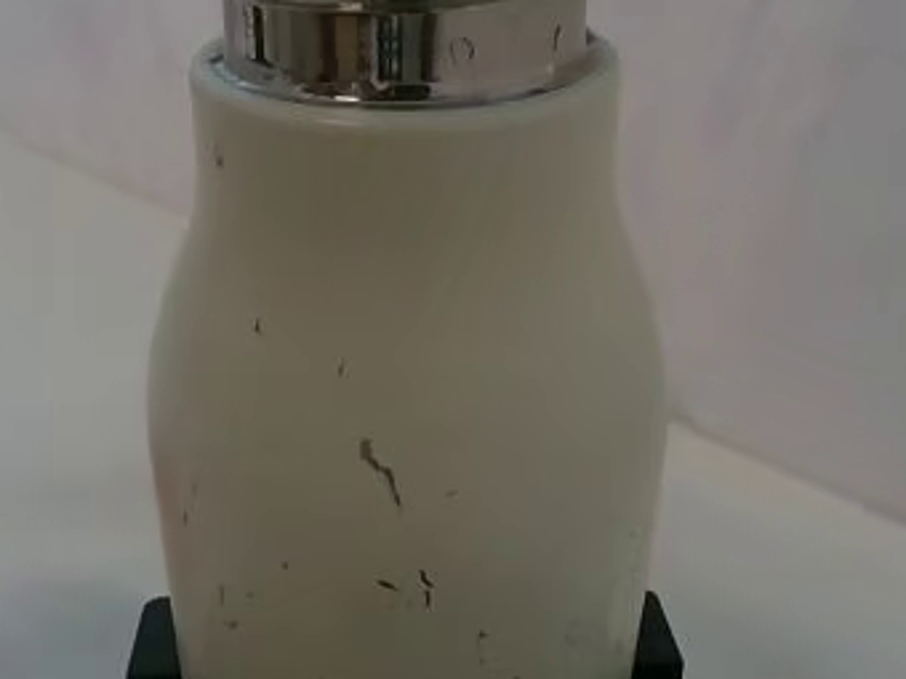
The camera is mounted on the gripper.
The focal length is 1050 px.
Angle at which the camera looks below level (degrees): 28 deg
